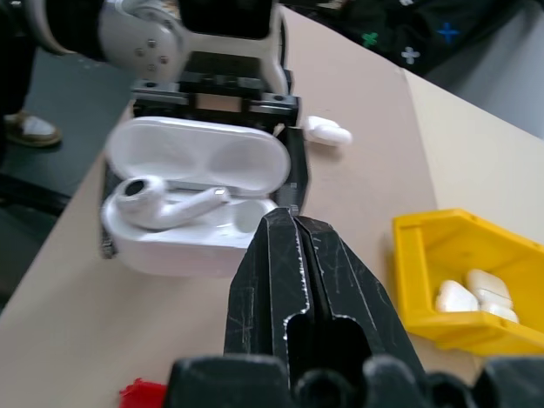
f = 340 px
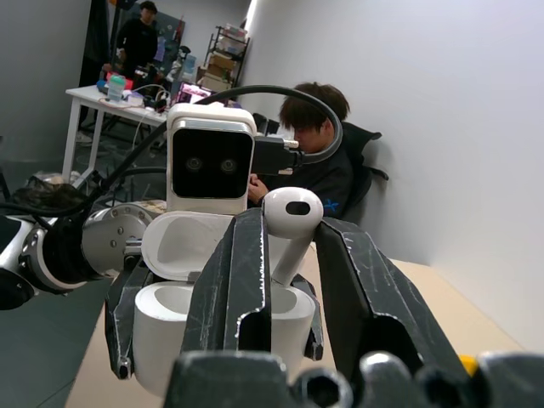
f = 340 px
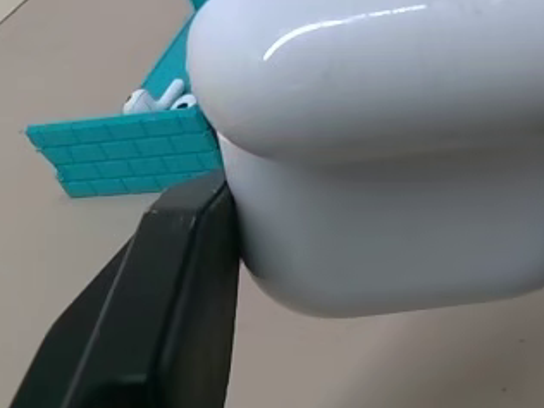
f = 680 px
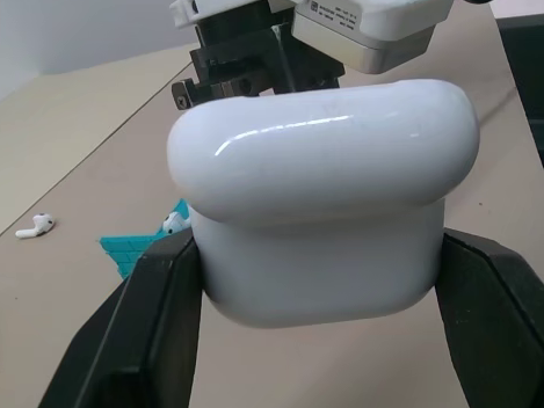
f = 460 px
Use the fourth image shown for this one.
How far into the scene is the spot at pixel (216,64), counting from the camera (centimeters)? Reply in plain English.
18.9 centimeters.
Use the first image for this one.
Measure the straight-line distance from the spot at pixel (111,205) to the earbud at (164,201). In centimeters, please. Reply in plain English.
Roughly 1.5 centimeters.
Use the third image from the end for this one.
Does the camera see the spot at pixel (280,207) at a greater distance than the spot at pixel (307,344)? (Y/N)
N
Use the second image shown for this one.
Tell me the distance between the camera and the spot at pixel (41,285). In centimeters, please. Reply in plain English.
29.0 centimeters.
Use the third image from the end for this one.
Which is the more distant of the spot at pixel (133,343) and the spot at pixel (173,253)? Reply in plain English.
My answer is the spot at pixel (173,253).
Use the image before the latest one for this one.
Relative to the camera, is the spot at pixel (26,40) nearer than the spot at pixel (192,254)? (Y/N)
N
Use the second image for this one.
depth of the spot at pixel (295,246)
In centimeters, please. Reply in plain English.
It's 10.7 centimeters away.
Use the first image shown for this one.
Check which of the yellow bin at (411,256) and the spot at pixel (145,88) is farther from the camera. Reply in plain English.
Probably the yellow bin at (411,256).
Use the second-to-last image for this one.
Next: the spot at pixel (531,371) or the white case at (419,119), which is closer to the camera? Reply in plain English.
The white case at (419,119) is closest.
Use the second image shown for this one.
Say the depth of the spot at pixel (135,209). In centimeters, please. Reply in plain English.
Maybe 25.3 centimeters.
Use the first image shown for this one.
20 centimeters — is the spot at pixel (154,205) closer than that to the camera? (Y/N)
Y
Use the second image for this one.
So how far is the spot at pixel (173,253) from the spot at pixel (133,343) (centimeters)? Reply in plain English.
~4.5 centimeters
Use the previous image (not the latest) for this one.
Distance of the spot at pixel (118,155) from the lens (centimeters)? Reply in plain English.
The spot at pixel (118,155) sits about 23.1 centimeters away.
